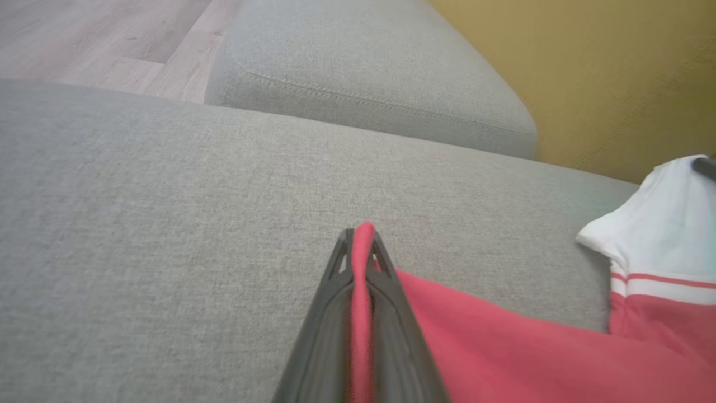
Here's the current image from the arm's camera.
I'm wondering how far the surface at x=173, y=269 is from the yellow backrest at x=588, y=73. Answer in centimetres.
65.2 cm
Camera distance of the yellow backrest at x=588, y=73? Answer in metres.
0.460 m
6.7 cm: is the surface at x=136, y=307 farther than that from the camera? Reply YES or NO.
YES
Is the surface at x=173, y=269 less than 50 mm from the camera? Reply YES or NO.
NO
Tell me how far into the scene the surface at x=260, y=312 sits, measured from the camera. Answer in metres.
0.117 m
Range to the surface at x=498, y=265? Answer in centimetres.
17.0 cm
